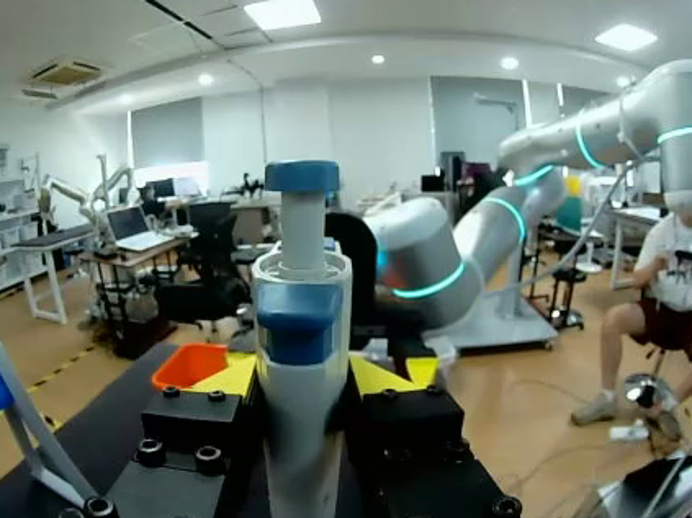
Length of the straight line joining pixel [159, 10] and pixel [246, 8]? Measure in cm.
74.8 centimetres
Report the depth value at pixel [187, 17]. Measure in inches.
88.3 inches
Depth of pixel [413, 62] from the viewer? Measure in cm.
407.4 centimetres
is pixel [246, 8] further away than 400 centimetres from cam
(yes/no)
No
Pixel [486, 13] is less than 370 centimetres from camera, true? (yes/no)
Yes
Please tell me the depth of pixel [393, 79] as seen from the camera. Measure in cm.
472.1 centimetres
